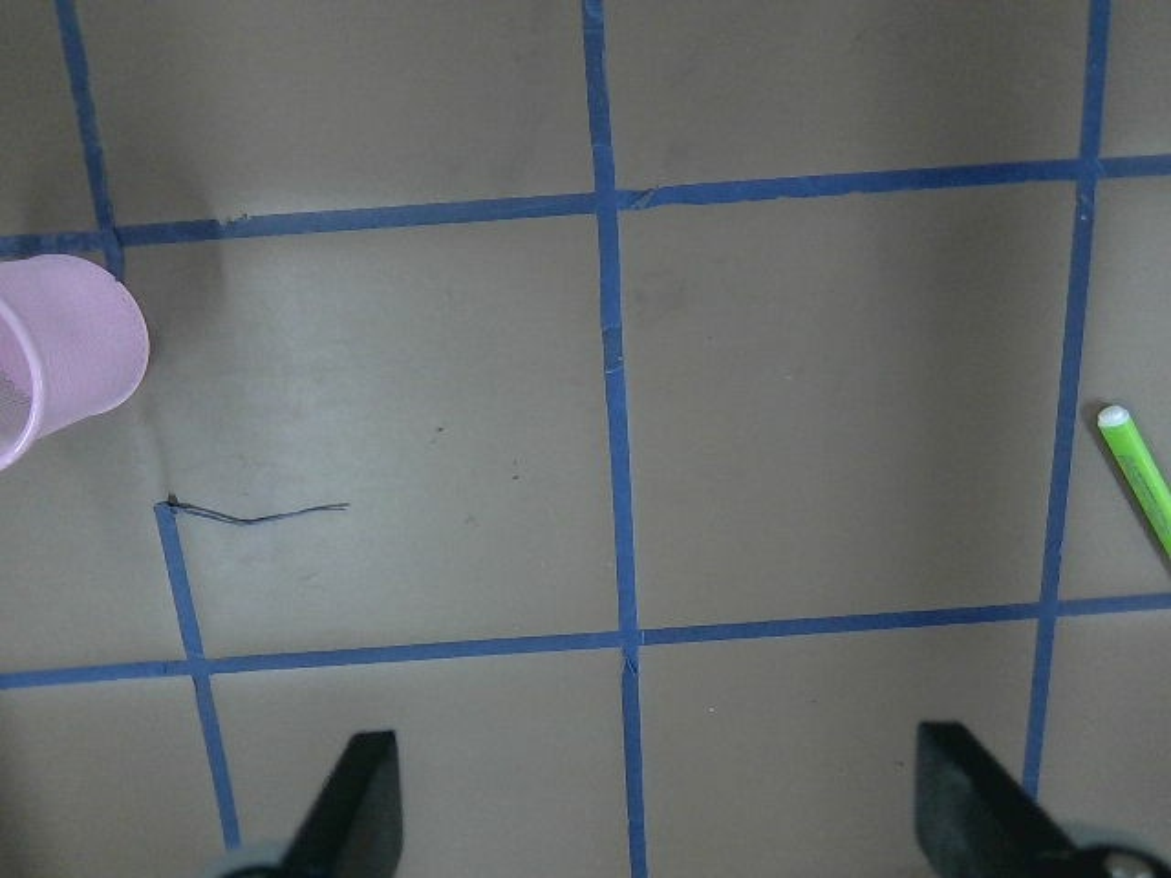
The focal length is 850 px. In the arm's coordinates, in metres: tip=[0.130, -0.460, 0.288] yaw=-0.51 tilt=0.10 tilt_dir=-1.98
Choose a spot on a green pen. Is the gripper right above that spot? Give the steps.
Green pen: at (1137, 474)
Spot straight below the gripper: (606, 430)
Error right in the image ≈ 0.280 m
Error up in the image ≈ -0.029 m
Image right, in the arm's axes = (cos(yaw), sin(yaw)) = (cos(-0.51), sin(-0.51)) = (0.873, -0.488)
Image up, in the arm's axes = (-sin(yaw), cos(yaw)) = (0.488, 0.873)
Move = error right × image right + error up × image up = 0.280 × (0.873, -0.488) + (-0.029) × (0.488, 0.873) = (0.230, -0.162) m
Target = tip + move = (0.130, -0.460) + (0.230, -0.162) = (0.360, -0.622) m
Length of the move = √(0.230² + (-0.162)²) = 0.281 m
Lined up (within 0.02 m)? 0.281 ≥ 0.02, so no
